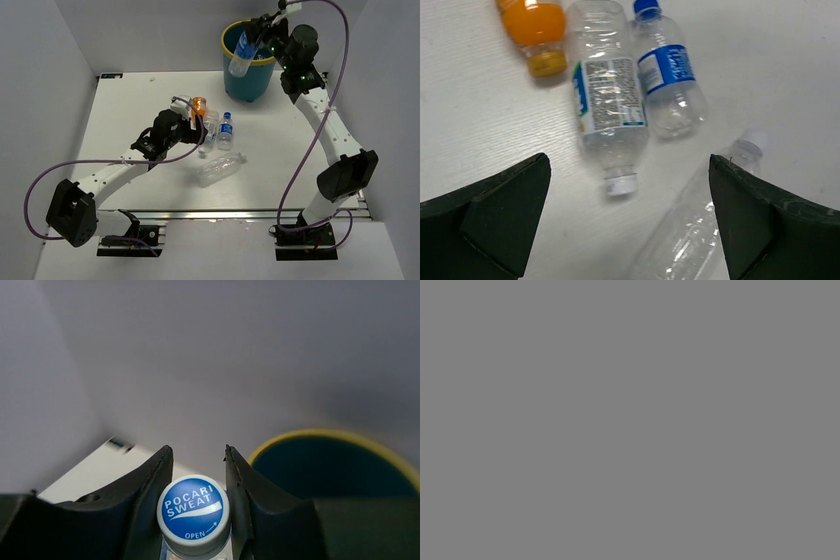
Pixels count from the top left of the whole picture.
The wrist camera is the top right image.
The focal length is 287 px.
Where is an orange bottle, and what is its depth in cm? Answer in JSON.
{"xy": [531, 9], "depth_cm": 26.7}
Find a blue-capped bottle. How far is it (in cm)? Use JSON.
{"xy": [666, 79], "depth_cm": 29.3}
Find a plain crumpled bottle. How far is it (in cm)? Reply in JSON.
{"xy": [691, 238], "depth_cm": 31.8}
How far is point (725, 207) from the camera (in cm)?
12.0
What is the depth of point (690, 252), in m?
0.314
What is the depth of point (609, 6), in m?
0.289
